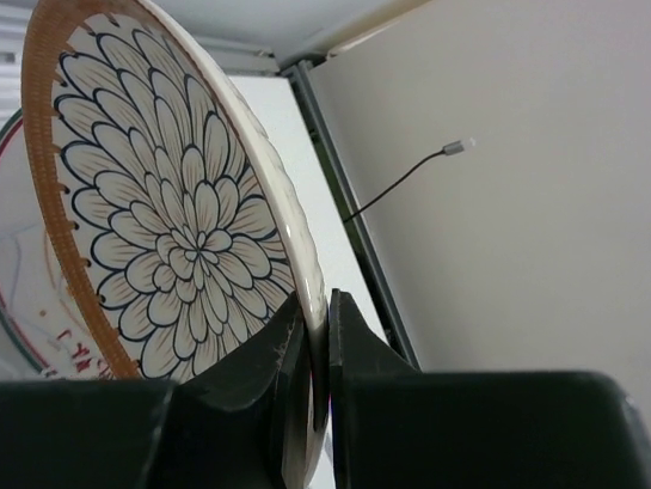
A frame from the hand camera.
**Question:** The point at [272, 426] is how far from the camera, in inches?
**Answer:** around 2.4 in

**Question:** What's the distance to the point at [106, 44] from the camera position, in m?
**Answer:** around 0.172 m

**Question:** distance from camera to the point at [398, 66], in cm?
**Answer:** around 86.3 cm

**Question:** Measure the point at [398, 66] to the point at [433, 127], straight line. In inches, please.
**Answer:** around 5.1 in

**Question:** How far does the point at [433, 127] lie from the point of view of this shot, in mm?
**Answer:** around 866 mm

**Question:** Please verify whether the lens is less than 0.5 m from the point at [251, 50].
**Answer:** no

